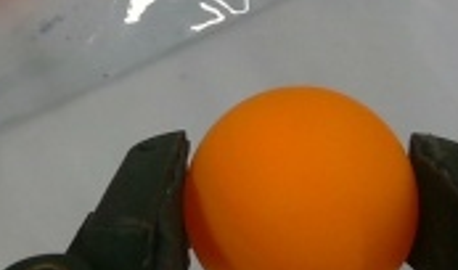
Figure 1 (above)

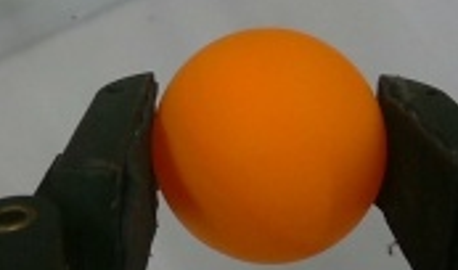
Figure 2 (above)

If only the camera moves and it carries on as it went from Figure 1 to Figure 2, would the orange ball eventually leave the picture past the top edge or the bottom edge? the top edge
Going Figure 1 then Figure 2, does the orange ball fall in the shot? no
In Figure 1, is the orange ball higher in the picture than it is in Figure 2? no
